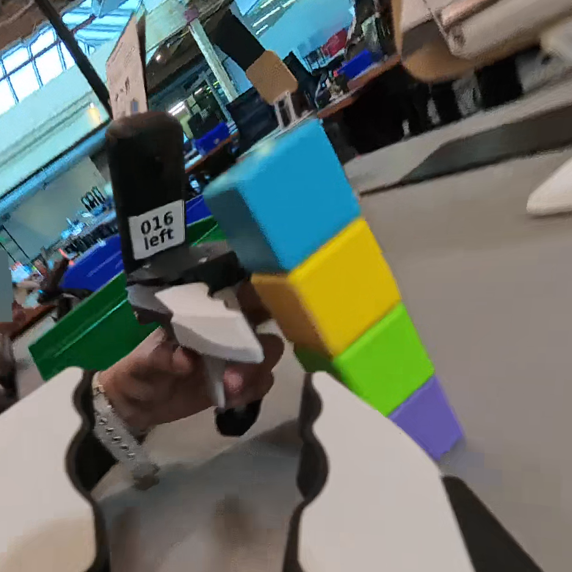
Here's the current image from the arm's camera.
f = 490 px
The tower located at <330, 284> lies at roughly 21.1 cm from the camera.
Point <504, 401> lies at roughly 27.1 cm from the camera.
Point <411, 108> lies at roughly 264.4 cm from the camera.
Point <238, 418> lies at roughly 32.6 cm from the camera.
